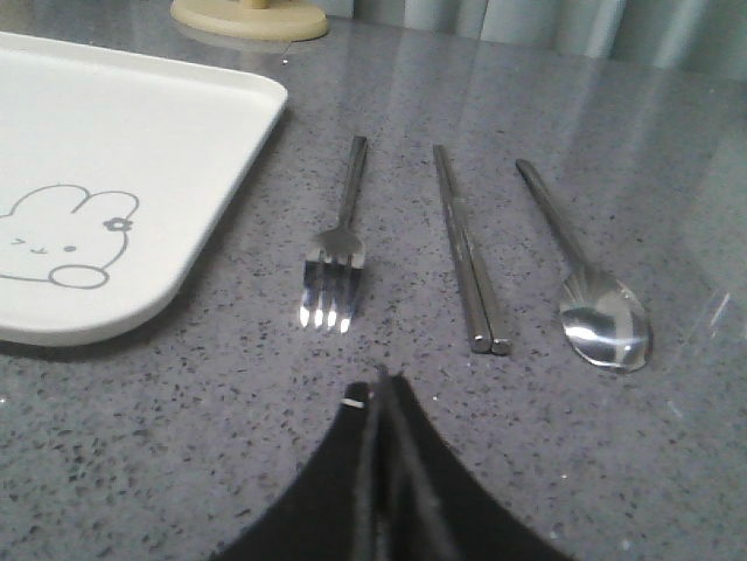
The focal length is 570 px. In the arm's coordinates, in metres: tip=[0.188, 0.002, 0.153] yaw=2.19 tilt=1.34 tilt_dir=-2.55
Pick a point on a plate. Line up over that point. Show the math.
Plate: at (128, 151)
Going straight down, the gripper lands at: (365, 557)
Error right in the picture ≈ -0.126 m
Error up in the picture ≈ 0.203 m
Picture right, in the arm's axes = (cos(yaw), sin(yaw)) = (cos(2.19), sin(2.19)) = (-0.580, 0.814)
Picture up, in the arm's axes = (-sin(yaw), cos(yaw)) = (-0.814, -0.580)
Move = error right * picture right + error up * picture up = -0.126 * (-0.580, 0.814) + 0.203 * (-0.814, -0.580) = (-0.092, -0.220) m
Goal = tip + move = (0.188, 0.002) + (-0.092, -0.220) = (0.096, -0.218) m
Length of the move = sqrt((-0.092)^2 + (-0.220)^2) = 0.238 m
Already lined up (within 0.02 m)? 0.238 >= 0.02, so no
